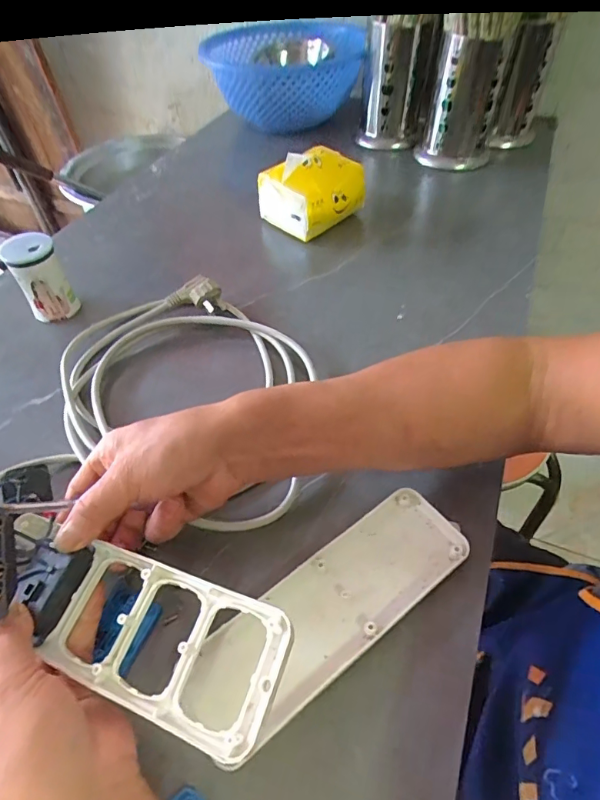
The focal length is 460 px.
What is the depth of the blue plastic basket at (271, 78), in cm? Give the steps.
Edge pixels: (198, 55), (365, 55)
Physical size ≈ 29.8 cm
Size in pixels = 365 - 198 = 167 px
Depth = focal length × physical size / size in pixels = 460 × 29.8 / 167 = 82.1 cm
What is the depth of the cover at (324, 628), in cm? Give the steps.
Edge pixels: (200, 723), (435, 509)
Physical size ≈ 21.1 cm
Size in pixels = √((435 - 200)² + (723 - 509)²) = 318 px
Depth = focal length × physical size / size in pixels = 460 × 21.1 / 318 = 30.5 cm
